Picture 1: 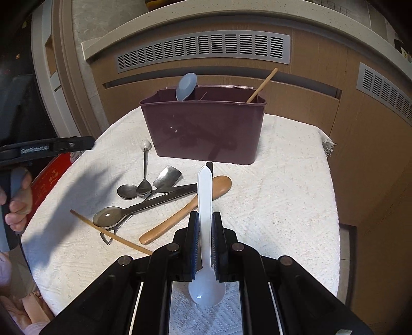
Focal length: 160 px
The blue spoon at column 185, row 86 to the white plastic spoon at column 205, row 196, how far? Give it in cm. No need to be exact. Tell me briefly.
I get 21cm.
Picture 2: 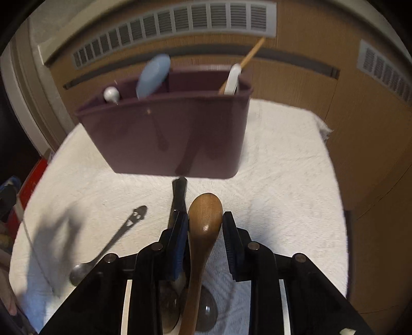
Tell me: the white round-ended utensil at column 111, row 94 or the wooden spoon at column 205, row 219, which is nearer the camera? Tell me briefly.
It's the wooden spoon.
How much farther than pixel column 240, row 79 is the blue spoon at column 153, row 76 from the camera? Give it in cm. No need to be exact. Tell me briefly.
The blue spoon at column 153, row 76 is farther by 2cm.
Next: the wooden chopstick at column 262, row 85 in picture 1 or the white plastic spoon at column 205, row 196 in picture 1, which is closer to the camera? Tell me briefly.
Going with the white plastic spoon.
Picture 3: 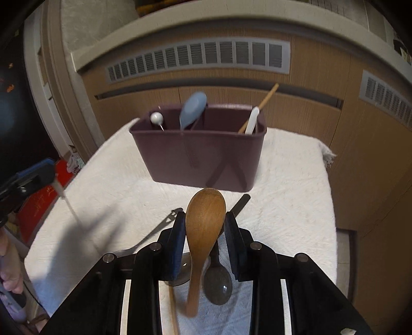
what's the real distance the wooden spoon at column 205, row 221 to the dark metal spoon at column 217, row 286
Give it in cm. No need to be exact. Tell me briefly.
approx 10cm
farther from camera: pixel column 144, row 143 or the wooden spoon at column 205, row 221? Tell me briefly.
Pixel column 144, row 143 is the farther one.
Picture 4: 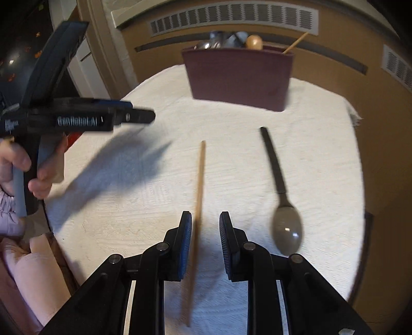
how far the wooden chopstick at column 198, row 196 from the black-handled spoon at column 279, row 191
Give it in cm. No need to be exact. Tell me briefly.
I get 8cm.
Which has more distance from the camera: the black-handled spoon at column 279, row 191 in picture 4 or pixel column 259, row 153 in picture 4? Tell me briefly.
Pixel column 259, row 153 in picture 4 is the more distant one.
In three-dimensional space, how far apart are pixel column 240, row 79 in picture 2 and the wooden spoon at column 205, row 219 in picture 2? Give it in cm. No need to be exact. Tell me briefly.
The distance is about 13cm.
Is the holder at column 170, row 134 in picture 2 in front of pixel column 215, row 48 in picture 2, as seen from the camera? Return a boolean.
true
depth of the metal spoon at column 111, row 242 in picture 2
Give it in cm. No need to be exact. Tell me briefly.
Its depth is about 14cm.
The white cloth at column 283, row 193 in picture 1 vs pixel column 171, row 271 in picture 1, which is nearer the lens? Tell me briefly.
pixel column 171, row 271 in picture 1
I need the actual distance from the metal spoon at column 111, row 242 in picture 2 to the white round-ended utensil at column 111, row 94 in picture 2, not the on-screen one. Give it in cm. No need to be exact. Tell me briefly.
Roughly 18cm in a straight line.
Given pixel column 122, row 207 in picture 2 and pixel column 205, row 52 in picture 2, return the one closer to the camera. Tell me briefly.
Pixel column 122, row 207 in picture 2, it seems.
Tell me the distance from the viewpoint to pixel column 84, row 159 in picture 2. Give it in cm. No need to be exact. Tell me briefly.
I'd say 23cm.
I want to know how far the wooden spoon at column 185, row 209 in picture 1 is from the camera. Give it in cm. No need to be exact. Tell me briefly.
19cm or so.
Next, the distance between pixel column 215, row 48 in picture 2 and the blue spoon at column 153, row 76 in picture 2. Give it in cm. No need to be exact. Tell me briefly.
I get 20cm.
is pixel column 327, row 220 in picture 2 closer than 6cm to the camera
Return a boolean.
false
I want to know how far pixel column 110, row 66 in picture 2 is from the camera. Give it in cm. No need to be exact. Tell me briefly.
Depth: 31cm.
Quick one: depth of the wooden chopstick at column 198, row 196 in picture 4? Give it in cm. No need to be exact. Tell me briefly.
16cm from the camera.
